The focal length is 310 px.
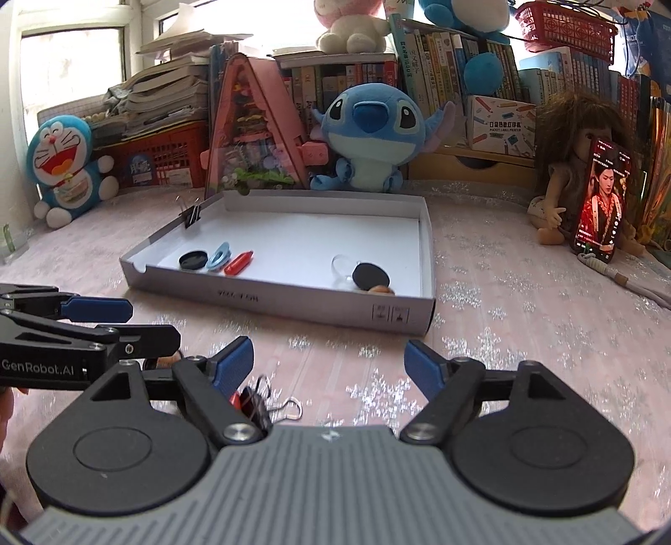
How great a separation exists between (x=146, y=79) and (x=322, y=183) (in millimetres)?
453

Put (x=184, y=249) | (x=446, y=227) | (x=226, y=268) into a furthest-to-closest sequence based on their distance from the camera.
(x=446, y=227) > (x=184, y=249) > (x=226, y=268)

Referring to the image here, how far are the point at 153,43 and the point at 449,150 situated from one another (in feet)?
2.058

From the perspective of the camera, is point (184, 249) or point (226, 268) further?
point (184, 249)

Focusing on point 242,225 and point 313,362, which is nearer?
point 313,362

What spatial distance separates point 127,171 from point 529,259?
2.615 feet

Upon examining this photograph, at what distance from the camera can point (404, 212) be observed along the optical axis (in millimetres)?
408

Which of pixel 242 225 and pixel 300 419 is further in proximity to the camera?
pixel 242 225

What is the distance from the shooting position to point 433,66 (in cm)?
45.8

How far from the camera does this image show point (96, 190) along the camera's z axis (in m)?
0.544

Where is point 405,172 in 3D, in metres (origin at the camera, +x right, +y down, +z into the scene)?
(0.126, -0.161, 0.502)

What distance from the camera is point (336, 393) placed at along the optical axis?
0.614 ft

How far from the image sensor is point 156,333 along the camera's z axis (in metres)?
0.158

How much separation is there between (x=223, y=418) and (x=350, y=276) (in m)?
0.239

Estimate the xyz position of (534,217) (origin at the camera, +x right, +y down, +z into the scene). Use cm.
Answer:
(30.0, -7.3, 38.7)

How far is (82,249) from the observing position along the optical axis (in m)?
0.376

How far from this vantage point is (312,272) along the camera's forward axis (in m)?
0.306

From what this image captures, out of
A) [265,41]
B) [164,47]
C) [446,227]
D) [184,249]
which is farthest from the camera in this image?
[265,41]

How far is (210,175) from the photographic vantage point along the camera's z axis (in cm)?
47.0

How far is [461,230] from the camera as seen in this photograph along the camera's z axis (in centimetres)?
38.3

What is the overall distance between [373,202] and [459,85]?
301mm

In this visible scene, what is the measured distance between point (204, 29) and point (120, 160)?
35.3 cm

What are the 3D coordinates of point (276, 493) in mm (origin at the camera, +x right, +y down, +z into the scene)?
(-9, 36, 40)
